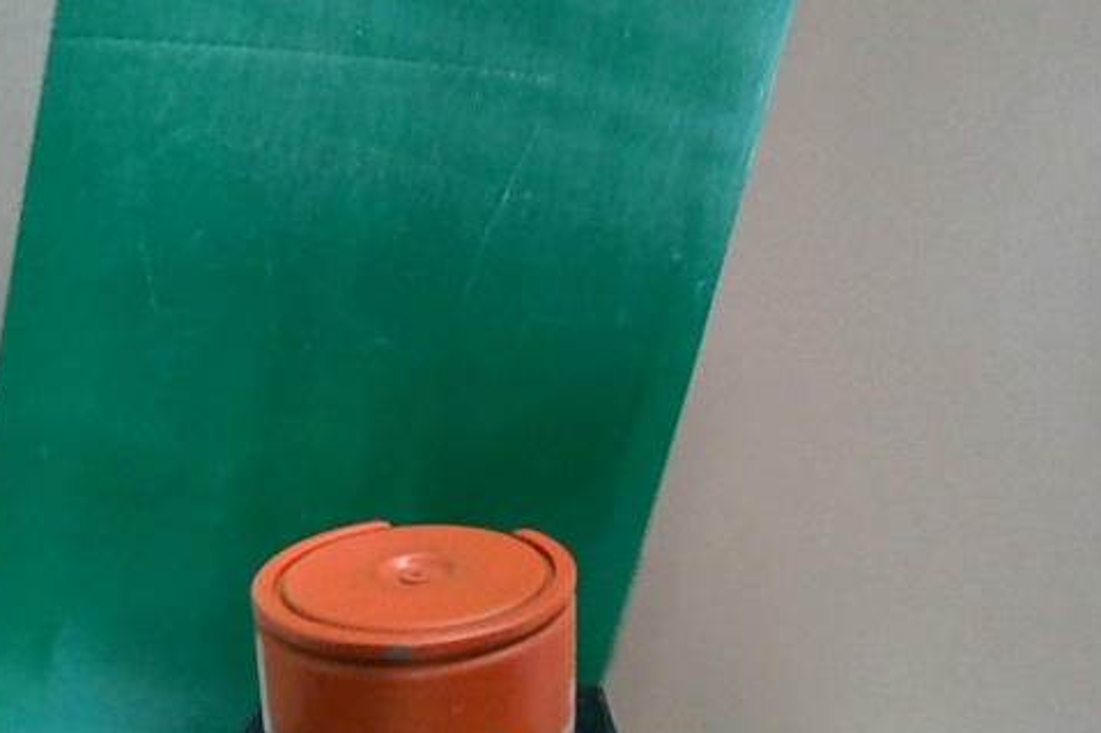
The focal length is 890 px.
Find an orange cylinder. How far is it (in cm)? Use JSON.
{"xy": [417, 644], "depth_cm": 10.7}
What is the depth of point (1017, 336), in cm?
31.6
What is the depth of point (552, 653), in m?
0.116
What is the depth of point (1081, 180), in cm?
30.9
